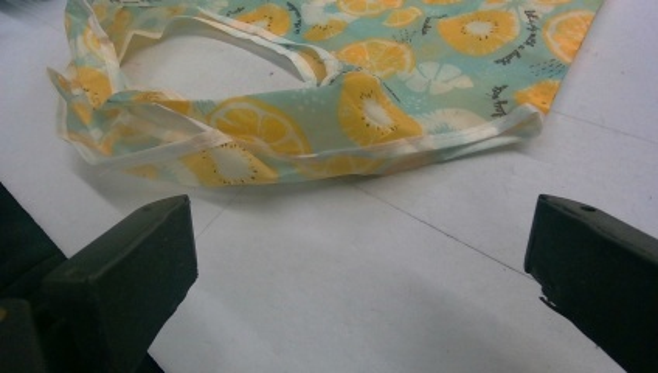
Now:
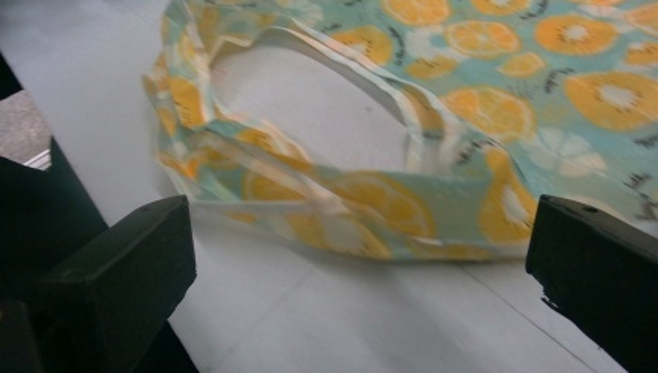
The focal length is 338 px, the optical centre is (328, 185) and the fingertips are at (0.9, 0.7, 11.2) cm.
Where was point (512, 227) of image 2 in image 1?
[375, 129]
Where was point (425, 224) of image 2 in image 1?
[298, 138]
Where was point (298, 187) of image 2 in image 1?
[186, 129]
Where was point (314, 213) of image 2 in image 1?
[204, 150]
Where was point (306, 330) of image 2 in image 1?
[216, 262]
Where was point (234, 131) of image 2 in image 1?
[131, 95]
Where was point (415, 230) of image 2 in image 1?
[292, 148]
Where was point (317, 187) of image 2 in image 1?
[201, 124]
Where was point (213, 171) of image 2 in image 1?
[127, 146]
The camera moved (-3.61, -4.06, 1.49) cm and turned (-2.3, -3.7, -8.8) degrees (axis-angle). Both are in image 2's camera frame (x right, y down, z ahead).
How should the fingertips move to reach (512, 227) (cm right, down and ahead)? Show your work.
Match in image 1: (375, 129)
Lens distortion: small
Corrected for the turn = (375, 129) rotated by (2.3, 3.7, 8.8) degrees = (407, 124)
Shift in x = 407 − 512 = -105 px
Pixels from centre = 407 − 328 = 79 px
Depth = (focal length × move right − pixels from centre × move ahead) / shift = (338 × (-3.61) − 79 × 1.49) / (-105) = (-1220.18 − 117.71) / (-105) = -1337.89 / (-105) = 12.7 cm
Right of the camera = (x − centre x) × depth / focal length = (512 − 328) × 12.7 / 338 = 6.9 cm
Down from the camera = (y − centre y) × depth / focal length = (227 − 185) × 12.7 / 338 = 1.6 cm
From the fingertips = (right, down, depth) − fingertips = (6.9, 1.6, 12.7) − (0.9, 0.7, 11.2) = (6.0, 0.9, 1.5) cm
Between the fingers? no
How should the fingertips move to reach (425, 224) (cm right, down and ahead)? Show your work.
Match in image 1: (298, 138)
Lens distortion: small
Corrected for the turn = (298, 138) rotated by (2.3, 3.7, 8.8) degrees = (328, 122)
Shift in y = 122 − 224 = -102 px
Pixels from centre = 122 − 185 = -63 px
Depth = (focal length × move down − pixels from centre × move ahead) / shift = (338 × (-4.06) − (-63) × 1.49) / (-102) = (-1372.28 − (-93.87)) / (-102) = -1278.41 / (-102) = 12.5 cm
Right of the camera = (x − centre x) × depth / focal length = (425 − 328) × 12.5 / 338 = 3.6 cm
Down from the camera = (y − centre y) × depth / focal length = (224 − 185) × 12.5 / 338 = 1.4 cm
From the fingertips = (right, down, depth) − fingertips = (3.6, 1.4, 12.5) − (0.9, 0.7, 11.2) = (2.7, 0.7, 1.3) cm
Between the fingers? maybe
